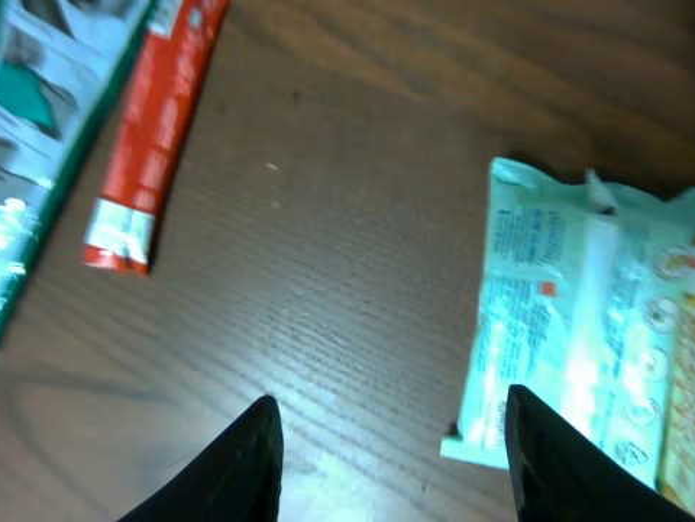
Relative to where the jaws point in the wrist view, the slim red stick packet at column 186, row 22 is 8 cm up.
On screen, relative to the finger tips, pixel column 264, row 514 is lower.
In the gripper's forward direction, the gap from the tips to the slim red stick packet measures 17 cm.
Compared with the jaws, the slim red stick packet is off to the left.
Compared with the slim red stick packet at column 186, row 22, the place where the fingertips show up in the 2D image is lower.
